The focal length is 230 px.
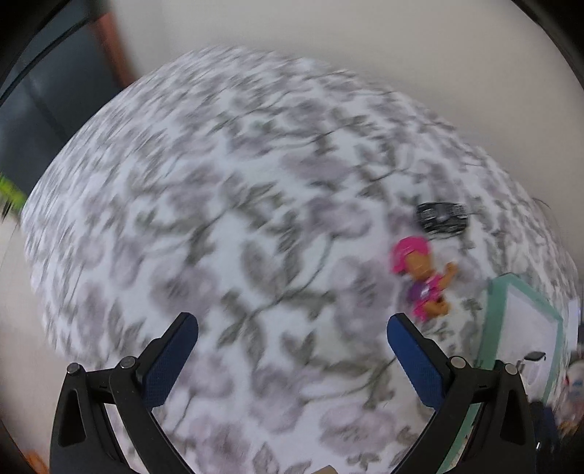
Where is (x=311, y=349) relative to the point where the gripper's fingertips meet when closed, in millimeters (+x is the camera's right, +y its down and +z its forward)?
(17, 47, 42)

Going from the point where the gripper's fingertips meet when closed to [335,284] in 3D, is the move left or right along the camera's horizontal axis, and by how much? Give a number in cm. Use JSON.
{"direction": "right", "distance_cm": 3.9}

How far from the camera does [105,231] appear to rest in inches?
8.10

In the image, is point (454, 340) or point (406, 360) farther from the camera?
point (454, 340)

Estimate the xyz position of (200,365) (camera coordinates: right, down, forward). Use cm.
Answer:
(-7.8, 9.9, 16.3)

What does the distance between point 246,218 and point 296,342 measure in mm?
123

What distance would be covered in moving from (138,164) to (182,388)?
0.922 ft

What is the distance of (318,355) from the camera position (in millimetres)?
171

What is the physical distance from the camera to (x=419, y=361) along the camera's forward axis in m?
0.072

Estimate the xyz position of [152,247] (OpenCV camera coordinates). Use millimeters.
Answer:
(-143, -3, 200)

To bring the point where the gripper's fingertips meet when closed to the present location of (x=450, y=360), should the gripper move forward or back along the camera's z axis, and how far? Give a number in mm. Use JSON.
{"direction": "back", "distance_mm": 69}

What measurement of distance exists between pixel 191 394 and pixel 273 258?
14.7 centimetres

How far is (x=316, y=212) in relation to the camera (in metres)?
0.215

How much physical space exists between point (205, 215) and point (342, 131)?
20.1 cm

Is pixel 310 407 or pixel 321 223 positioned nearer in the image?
pixel 310 407

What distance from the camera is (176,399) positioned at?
0.491 ft

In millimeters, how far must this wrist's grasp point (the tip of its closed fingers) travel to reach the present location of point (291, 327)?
56

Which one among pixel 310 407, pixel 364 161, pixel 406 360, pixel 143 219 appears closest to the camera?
pixel 406 360

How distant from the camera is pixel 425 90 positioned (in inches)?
11.28

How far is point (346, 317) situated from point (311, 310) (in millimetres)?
31

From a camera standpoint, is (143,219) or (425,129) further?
(425,129)

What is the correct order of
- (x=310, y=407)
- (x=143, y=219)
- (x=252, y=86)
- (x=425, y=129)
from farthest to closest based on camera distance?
(x=252, y=86), (x=425, y=129), (x=143, y=219), (x=310, y=407)

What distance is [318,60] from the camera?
35.4 centimetres

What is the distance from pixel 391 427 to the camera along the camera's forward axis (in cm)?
14.3

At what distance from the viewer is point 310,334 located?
17.7 centimetres

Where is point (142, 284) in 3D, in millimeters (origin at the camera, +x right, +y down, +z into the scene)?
(-147, 34, 186)

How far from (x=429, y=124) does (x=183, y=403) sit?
0.497 meters
